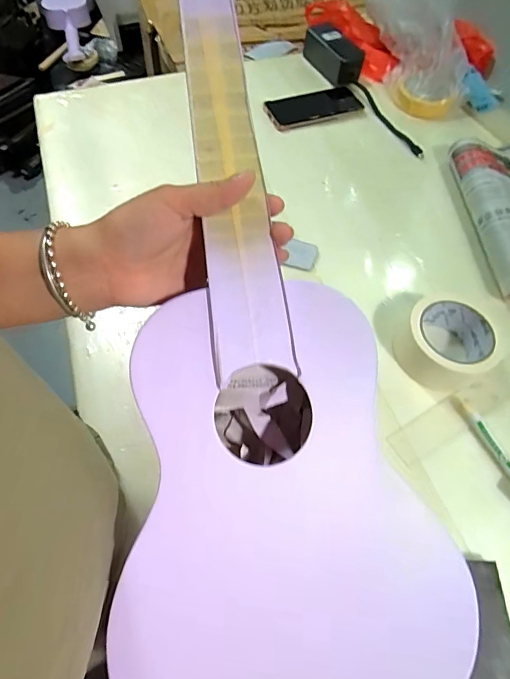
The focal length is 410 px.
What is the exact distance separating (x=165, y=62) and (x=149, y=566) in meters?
1.030

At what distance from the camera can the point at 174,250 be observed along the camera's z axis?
25.7cm

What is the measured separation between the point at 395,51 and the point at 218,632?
88.7 centimetres

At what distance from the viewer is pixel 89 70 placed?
51.60 inches

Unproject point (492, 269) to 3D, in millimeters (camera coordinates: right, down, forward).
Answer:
(296, -89, 535)

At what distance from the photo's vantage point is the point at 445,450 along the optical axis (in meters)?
0.437

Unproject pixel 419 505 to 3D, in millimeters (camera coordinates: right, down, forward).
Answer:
(103, 105, 269)

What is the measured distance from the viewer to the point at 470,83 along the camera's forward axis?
715mm

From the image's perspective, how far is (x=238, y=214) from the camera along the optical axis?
255 millimetres

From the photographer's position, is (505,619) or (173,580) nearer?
(173,580)

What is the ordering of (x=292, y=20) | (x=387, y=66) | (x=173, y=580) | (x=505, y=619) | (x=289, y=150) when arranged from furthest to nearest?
1. (x=292, y=20)
2. (x=387, y=66)
3. (x=289, y=150)
4. (x=505, y=619)
5. (x=173, y=580)

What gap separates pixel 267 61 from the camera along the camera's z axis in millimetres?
800

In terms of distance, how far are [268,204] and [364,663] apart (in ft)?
0.918

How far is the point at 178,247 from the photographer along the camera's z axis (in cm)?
25.8

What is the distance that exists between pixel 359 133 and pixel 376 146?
37 mm

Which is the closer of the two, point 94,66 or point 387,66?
point 387,66

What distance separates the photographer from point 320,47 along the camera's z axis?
0.756 m

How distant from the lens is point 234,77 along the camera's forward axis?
0.874ft

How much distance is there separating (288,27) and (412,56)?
0.312 m

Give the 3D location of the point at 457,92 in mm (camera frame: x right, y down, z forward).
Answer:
(331, -410, 696)

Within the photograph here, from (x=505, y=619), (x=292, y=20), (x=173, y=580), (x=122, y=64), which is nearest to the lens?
(x=173, y=580)

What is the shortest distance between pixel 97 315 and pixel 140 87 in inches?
18.73

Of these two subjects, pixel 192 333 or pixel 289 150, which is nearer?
pixel 192 333
